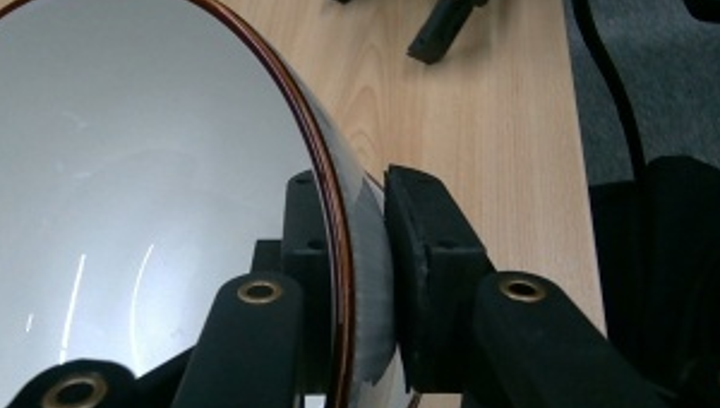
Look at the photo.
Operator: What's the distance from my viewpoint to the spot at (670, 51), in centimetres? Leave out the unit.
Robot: 111.2
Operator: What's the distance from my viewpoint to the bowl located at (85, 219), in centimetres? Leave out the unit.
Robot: 17.4
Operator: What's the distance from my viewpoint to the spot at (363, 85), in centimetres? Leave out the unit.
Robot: 32.6
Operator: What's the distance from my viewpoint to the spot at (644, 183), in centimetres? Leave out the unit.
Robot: 36.5
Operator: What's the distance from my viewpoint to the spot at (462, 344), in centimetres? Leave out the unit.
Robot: 8.4
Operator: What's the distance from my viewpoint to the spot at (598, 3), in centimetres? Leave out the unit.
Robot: 122.2
